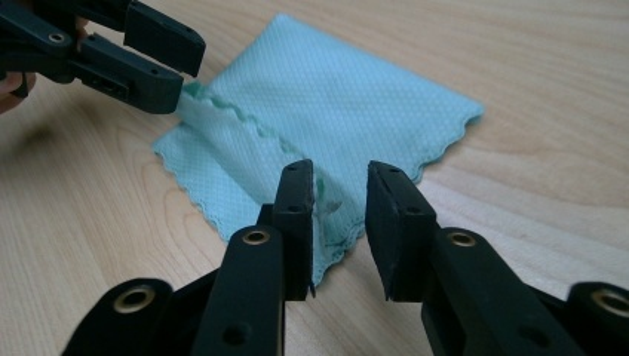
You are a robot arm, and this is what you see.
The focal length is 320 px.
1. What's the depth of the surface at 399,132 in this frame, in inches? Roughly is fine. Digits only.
6
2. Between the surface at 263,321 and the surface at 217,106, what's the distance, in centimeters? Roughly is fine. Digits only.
14
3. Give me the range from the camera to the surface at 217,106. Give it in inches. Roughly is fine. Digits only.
6
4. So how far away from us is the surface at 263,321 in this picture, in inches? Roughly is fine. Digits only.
2
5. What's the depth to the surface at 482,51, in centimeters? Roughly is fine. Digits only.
17
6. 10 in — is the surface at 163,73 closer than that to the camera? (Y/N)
Y.
